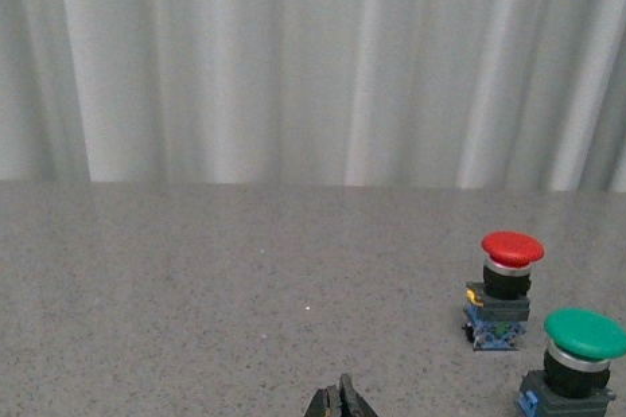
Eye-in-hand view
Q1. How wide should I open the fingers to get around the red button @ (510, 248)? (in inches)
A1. It measures about 1.4 inches.

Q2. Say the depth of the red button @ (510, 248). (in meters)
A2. I'd say 0.340 meters.

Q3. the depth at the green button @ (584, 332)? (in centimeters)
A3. Depth: 26.0 centimeters.

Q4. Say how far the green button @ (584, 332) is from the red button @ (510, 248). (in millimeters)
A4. Close to 92 millimeters.

